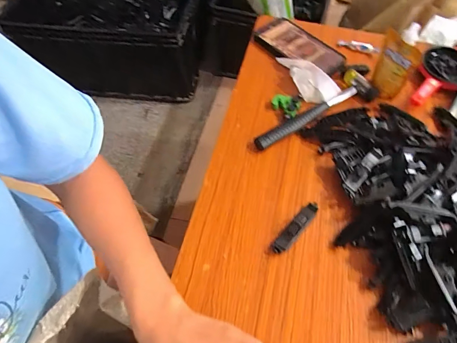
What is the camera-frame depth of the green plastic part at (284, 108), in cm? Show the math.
Edges: (270, 104), (301, 104)
Actual span across the view ≈ 4.7 cm
Span in the image = 301 - 270 = 31 px
Focal length ≈ 320 px
Distance from the camera = focal length * actual span / span in the image = 320 * 4.7 / 31 = 48.5 cm
